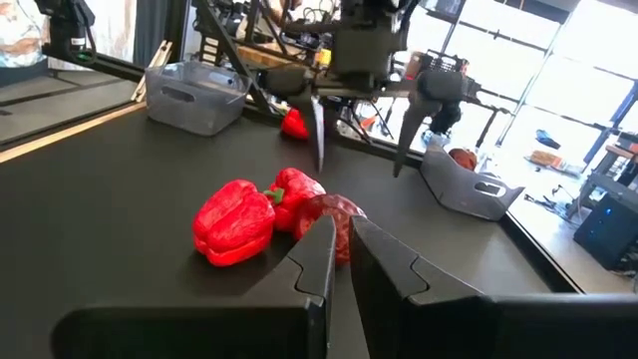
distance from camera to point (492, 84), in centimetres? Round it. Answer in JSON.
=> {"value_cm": 373}
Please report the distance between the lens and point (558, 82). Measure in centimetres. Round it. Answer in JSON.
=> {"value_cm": 366}
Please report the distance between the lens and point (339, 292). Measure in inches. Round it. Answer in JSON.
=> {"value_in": 13}
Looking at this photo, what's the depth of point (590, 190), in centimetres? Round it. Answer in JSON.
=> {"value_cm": 325}
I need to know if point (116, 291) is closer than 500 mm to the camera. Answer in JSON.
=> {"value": true}
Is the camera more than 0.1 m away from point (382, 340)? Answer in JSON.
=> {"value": false}
